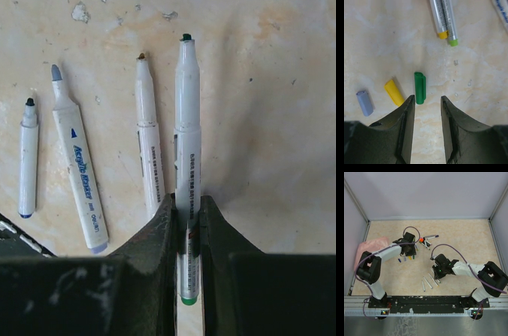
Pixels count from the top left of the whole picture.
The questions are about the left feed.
Q1. The grey-nibbed pen at (80,178) — how wide is it in reality? Reply in plain English.
A1. The real-world width of the grey-nibbed pen at (80,178) is close to 0.5 inches.

Q2. Tell me which of the brown-nibbed pen at (145,137) and the grey-nibbed pen at (80,178) sits nearer to the lens. Reply in plain English.
A2. Of the two, the brown-nibbed pen at (145,137) and the grey-nibbed pen at (80,178), the one nearest the camera is the brown-nibbed pen.

Q3. what depth is the black-nibbed pen at (28,167) at
Reply in plain English.
A3. The camera depth at the black-nibbed pen at (28,167) is 6.9 inches.

Q4. Judging from the image, how far is the brown-nibbed pen at (145,137) from the black-nibbed pen at (28,167)? Reply in plain English.
A4. Straight-line distance, the brown-nibbed pen at (145,137) to the black-nibbed pen at (28,167): 3.4 inches.

